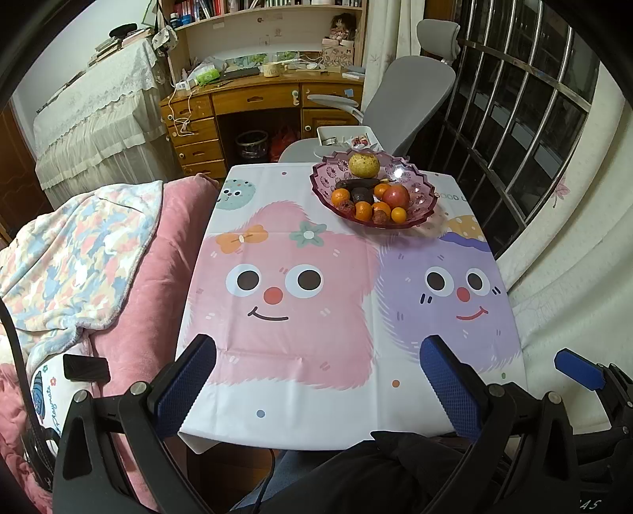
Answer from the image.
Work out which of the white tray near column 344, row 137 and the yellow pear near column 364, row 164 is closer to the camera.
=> the yellow pear
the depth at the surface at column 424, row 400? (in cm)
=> ~32.0 cm
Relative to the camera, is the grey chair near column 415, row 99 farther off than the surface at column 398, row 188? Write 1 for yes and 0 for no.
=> 1
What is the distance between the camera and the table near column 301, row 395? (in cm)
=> ~33.1 cm
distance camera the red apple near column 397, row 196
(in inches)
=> ~18.2 in
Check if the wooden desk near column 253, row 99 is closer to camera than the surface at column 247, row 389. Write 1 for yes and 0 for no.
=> 0
